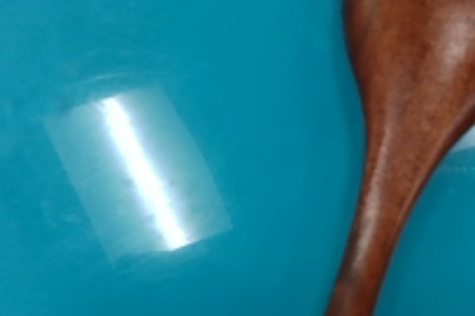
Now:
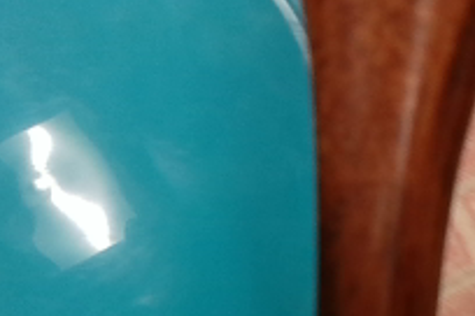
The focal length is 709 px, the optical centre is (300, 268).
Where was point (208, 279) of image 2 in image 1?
out of view
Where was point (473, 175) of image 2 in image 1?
out of view
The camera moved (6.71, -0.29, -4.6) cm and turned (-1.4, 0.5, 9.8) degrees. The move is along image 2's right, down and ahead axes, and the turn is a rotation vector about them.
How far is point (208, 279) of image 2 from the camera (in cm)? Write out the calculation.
In image 1: out of view, so can't triangulate
Estimated depth ≈ 18.2 cm
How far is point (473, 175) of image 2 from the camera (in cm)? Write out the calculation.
In image 1: out of view, so can't triangulate
Estimated depth ≈ 18.1 cm
